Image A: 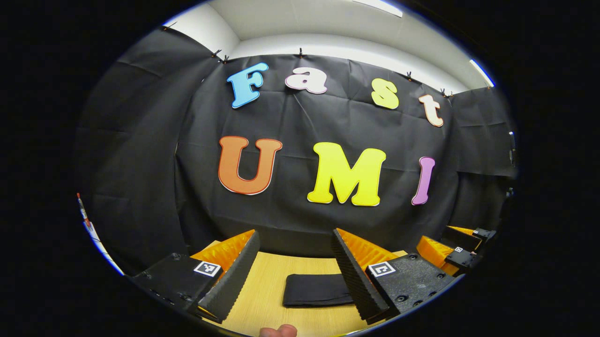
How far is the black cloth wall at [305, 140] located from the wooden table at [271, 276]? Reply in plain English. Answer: The black cloth wall at [305, 140] and the wooden table at [271, 276] sit about 67.2 centimeters from each other.
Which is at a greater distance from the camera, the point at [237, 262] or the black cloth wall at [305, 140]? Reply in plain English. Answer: Between the black cloth wall at [305, 140] and the point at [237, 262], the one that lies farther from the camera is the black cloth wall at [305, 140].
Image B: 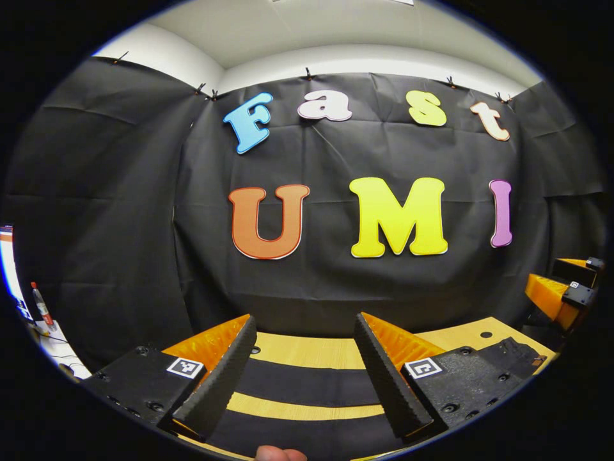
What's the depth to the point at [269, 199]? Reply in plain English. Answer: The distance between the lens and the point at [269, 199] is 75.2 centimeters.
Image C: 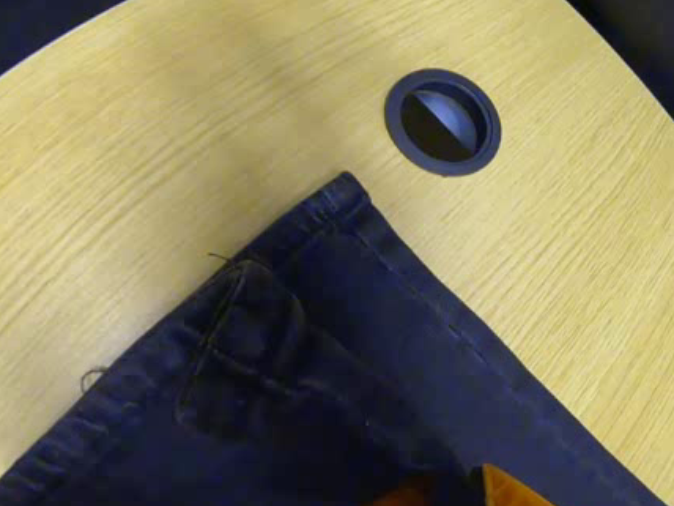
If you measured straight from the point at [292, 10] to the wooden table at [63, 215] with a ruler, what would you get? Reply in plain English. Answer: The Euclidean distance from the point at [292, 10] to the wooden table at [63, 215] measures 14.1 centimeters.
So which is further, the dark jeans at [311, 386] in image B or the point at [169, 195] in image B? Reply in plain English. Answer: Of the pair the dark jeans at [311, 386] in image B and the point at [169, 195] in image B, the one farther out is the point at [169, 195] in image B.
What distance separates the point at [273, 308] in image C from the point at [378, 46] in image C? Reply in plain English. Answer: The distance from the point at [273, 308] in image C to the point at [378, 46] in image C is 14.4 centimeters.
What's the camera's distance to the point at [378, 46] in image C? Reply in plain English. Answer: The point at [378, 46] in image C sits 21.8 centimeters from the camera.
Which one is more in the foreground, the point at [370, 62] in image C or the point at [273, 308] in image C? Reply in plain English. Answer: Between the point at [370, 62] in image C and the point at [273, 308] in image C, the one more in the foreground is the point at [273, 308] in image C.
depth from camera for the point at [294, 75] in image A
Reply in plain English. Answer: The depth of the point at [294, 75] in image A is 67.9 centimeters.
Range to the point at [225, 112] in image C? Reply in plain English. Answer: The photo places the point at [225, 112] in image C at a depth of 19.3 centimeters.
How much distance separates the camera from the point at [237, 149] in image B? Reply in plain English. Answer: The estimated depth of the point at [237, 149] in image B from the camera is 81.9 centimeters.
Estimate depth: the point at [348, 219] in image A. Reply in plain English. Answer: The estimated depth of the point at [348, 219] in image A from the camera is 61.2 centimeters.
